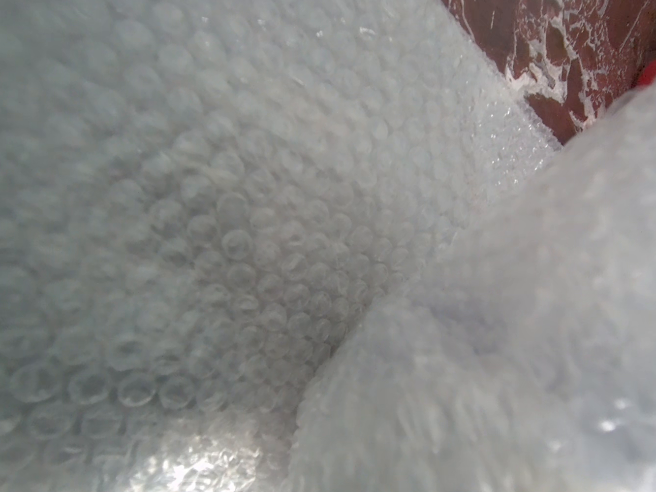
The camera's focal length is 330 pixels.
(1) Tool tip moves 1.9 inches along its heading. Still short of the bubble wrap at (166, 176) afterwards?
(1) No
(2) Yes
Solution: 1
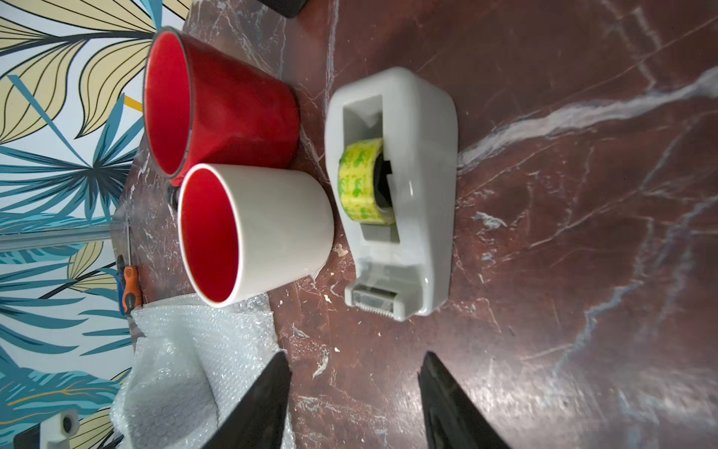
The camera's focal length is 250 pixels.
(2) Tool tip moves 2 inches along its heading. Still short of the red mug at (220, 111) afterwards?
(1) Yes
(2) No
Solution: 1
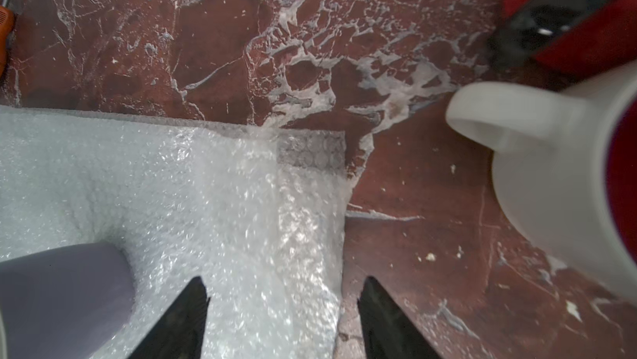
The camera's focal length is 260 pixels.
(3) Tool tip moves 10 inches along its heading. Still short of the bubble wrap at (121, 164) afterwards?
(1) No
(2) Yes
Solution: 1
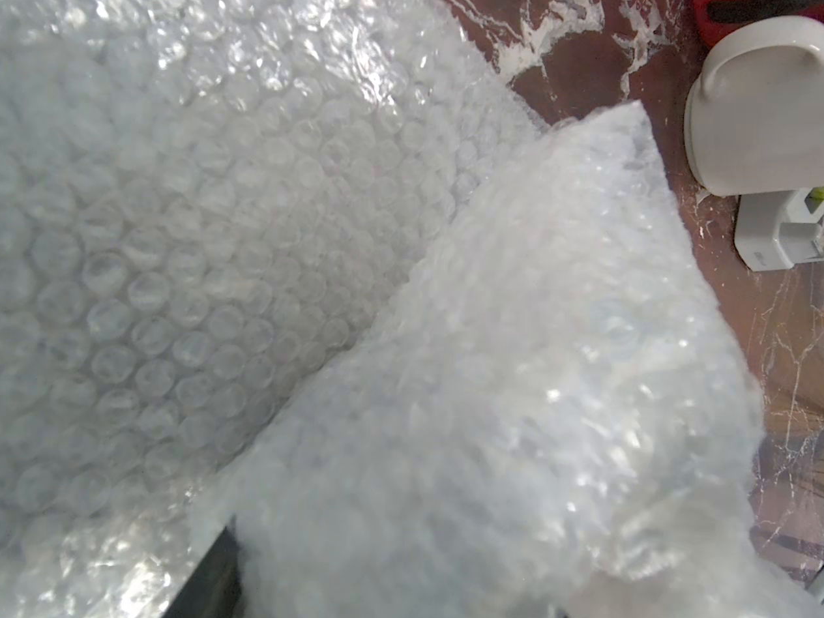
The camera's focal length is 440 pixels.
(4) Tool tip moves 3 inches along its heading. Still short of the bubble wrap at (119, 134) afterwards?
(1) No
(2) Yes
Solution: 1
